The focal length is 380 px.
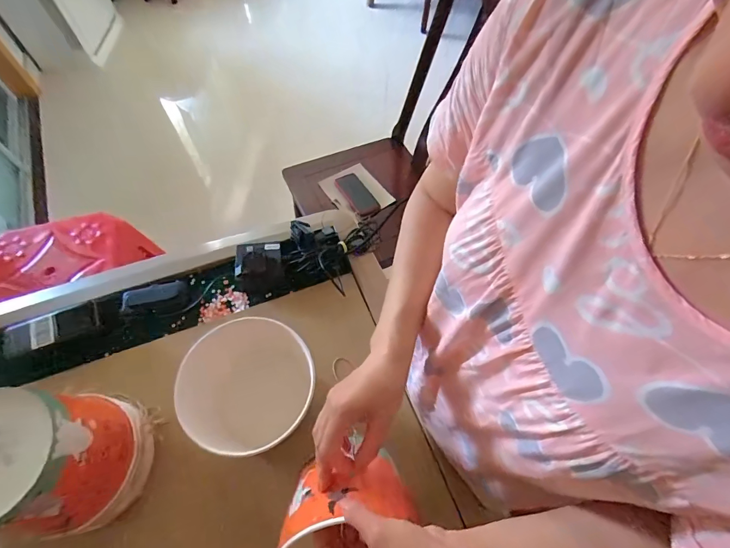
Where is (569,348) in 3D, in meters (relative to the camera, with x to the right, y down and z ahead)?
(0.136, 0.050, 0.254)

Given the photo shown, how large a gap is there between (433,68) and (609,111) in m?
1.103

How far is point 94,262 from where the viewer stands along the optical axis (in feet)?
2.817

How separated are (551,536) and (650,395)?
168mm

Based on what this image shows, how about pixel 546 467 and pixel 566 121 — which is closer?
pixel 566 121

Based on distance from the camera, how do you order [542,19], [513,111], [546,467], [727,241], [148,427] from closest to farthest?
[727,241] < [542,19] < [513,111] < [546,467] < [148,427]

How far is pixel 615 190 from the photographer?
0.214m

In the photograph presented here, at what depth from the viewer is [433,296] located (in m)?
0.381

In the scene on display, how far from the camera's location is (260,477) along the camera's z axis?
2.005 feet

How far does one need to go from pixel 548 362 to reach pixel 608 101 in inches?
6.60

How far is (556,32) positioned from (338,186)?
98.0cm

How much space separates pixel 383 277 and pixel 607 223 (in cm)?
50.5

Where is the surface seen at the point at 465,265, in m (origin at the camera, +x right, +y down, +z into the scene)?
(0.083, -0.007, 0.317)

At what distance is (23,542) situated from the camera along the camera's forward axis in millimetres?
477

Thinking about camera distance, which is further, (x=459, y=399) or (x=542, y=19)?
(x=459, y=399)

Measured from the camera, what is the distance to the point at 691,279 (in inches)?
7.58

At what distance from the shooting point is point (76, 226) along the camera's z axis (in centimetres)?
91.4

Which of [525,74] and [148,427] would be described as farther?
[148,427]

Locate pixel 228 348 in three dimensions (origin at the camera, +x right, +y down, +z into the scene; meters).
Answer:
(-0.218, 0.119, 0.607)

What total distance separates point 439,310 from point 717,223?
0.230m

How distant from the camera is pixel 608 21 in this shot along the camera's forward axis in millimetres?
210

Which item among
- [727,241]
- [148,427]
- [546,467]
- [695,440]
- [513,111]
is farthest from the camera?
[148,427]

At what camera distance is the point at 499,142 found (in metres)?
0.286
